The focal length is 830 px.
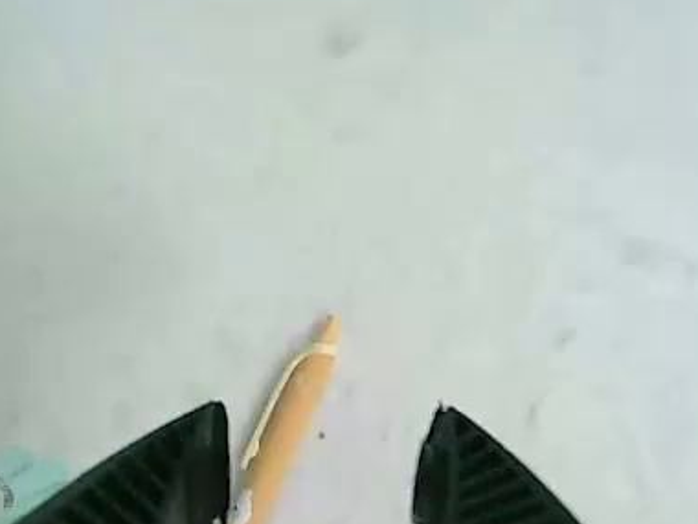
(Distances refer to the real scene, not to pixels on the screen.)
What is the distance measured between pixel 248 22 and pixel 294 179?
0.071 metres

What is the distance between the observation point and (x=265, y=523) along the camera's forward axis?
0.278 m

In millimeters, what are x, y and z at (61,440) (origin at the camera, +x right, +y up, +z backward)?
(-101, -63, -282)

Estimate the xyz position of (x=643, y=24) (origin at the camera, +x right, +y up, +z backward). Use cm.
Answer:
(11.6, 9.4, -34.6)

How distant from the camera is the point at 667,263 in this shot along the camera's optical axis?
31.5cm

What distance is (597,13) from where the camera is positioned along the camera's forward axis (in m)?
0.347

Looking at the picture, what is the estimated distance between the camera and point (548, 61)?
339 millimetres

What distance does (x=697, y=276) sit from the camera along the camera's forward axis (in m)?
0.314

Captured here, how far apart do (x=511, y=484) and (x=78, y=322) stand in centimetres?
22.2

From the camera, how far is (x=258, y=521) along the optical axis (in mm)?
274

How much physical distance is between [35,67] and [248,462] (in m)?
0.180

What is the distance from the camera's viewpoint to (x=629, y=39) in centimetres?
34.4

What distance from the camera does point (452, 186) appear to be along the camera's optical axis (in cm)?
32.0

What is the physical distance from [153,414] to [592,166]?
0.617 ft

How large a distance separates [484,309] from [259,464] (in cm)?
9.8

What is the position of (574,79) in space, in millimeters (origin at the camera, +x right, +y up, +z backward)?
(87, 71, -337)

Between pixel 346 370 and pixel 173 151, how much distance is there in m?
0.108

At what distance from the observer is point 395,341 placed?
300 millimetres
